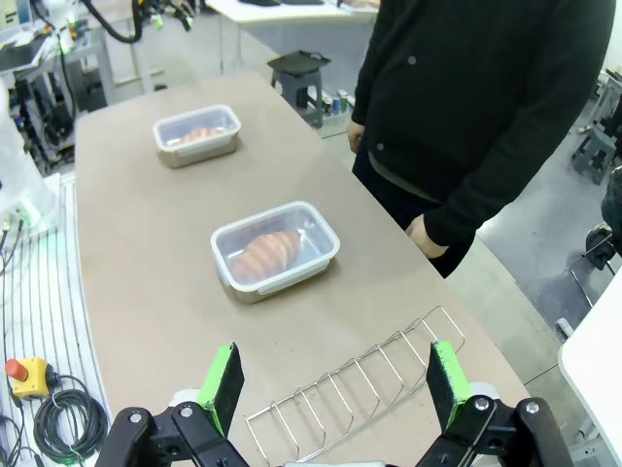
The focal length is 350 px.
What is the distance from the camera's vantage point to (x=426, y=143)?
0.62 metres

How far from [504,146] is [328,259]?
34.3 cm

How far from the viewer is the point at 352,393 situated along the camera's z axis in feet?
1.54

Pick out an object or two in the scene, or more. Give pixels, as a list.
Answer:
- wire rack (356, 393)

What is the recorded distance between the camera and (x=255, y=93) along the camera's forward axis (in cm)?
96.2

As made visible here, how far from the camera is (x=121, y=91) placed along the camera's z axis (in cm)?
266.9

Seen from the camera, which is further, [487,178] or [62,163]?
[62,163]

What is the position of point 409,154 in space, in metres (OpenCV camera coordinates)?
(0.200, -0.177, 0.677)

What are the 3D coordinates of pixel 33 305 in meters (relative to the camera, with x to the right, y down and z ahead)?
(-0.644, 0.147, 0.629)

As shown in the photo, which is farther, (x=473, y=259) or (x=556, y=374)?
(x=473, y=259)

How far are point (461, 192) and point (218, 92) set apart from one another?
75.1 centimetres

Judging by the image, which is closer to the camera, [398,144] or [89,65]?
[398,144]

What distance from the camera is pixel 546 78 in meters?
0.41

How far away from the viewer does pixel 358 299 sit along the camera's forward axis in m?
0.57

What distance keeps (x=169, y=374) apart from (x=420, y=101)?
2.020 ft

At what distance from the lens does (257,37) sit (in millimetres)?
3479

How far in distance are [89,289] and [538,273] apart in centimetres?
207.6

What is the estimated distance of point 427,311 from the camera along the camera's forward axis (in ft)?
1.85
